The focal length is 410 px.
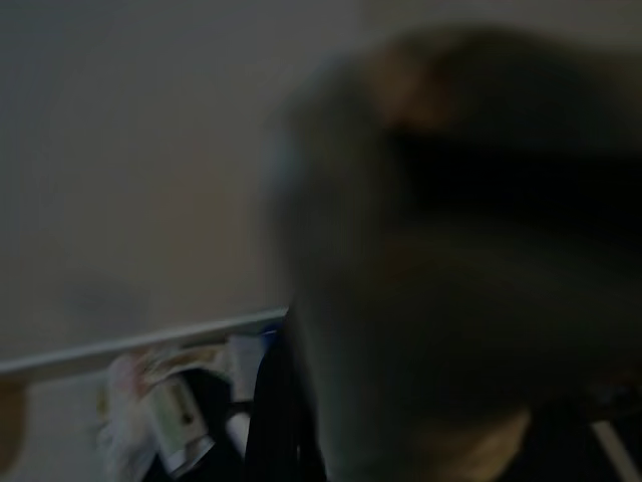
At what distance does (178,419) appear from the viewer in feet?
2.32

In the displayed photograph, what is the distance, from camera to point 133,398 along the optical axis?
71.5 centimetres

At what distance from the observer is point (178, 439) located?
68.8 cm

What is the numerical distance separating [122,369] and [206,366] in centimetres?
14.8

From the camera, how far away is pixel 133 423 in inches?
27.58

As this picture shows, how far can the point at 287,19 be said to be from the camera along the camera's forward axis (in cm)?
36.0

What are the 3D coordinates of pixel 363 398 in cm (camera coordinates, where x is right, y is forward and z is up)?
(0.6, 7.1, -2.8)

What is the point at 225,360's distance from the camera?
0.75m

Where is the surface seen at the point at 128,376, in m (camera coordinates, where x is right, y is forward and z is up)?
(-0.359, 0.727, -0.248)

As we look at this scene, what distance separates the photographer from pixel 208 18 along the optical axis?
0.35 metres

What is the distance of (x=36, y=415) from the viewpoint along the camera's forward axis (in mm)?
759

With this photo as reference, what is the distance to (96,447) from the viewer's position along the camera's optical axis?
704mm

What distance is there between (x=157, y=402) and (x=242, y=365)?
0.16 m

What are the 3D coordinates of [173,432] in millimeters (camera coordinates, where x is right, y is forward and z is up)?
(-266, 691, -333)
